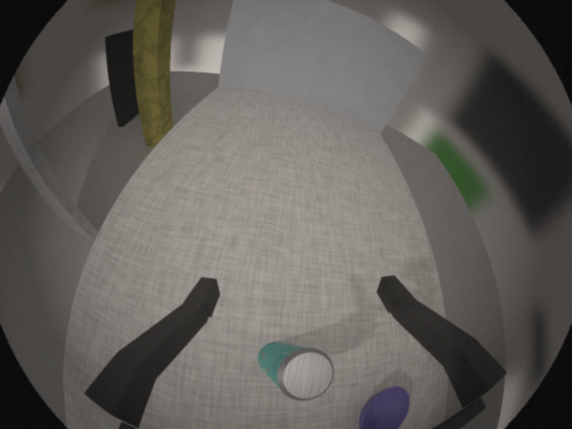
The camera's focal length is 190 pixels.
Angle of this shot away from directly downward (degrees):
38
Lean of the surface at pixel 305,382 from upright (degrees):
90
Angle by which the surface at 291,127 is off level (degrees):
0
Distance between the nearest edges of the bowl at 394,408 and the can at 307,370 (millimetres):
140
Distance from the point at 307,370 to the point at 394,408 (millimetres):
286
